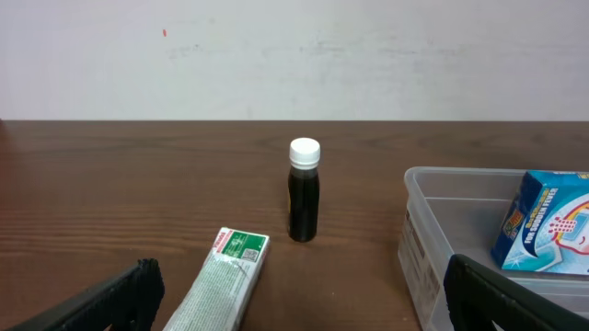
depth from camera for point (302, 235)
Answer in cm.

33.0 centimetres

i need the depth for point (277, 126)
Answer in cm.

59.4 centimetres

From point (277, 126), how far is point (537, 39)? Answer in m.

0.511 metres

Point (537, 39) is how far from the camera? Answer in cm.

54.8 centimetres

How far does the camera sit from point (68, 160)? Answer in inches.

18.5 inches

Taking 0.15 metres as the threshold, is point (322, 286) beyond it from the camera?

yep

